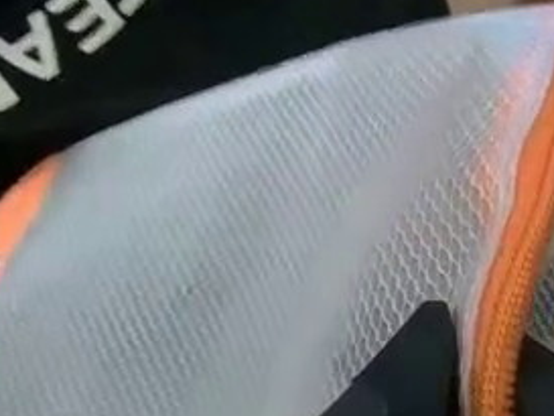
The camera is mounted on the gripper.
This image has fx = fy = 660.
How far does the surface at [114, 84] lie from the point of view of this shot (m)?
about 0.340 metres
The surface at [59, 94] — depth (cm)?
about 33.9 centimetres
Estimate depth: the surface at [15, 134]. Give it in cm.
about 31.5 centimetres
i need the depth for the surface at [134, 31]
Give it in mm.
about 341 millimetres
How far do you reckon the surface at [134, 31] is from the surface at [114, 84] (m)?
about 0.028 metres
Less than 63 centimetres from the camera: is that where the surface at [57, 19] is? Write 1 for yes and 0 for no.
1
